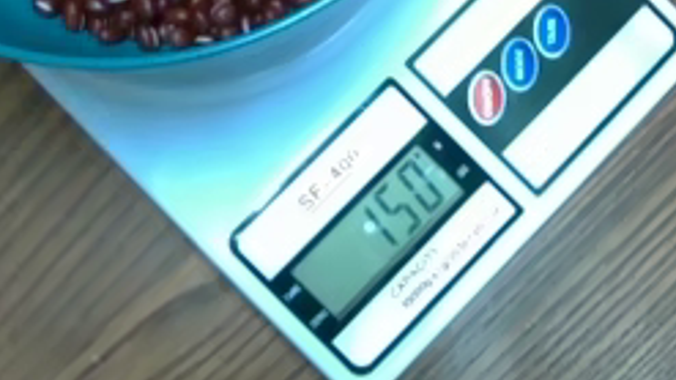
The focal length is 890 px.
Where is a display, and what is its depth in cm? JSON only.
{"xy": [406, 200], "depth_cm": 25.9}
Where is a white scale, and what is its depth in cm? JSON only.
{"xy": [362, 154], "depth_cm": 25.9}
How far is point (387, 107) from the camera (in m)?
0.260
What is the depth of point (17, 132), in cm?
28.0
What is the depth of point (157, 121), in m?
0.256
